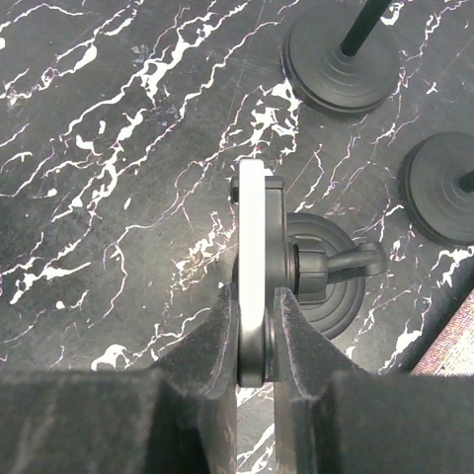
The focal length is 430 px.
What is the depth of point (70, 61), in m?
0.362
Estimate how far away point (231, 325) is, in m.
0.107
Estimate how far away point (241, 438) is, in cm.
33.8
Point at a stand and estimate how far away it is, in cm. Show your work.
Location: (341, 58)
Endpoints: (284, 64), (398, 53)
Apparent size = sqrt((398 - 284)^2 + (64 - 53)^2) = 115 px
Real size: about 11.1 cm
Distance from the camera = focal length * real size / apparent size = 430 * 11.1 / 115 = 41.5 cm
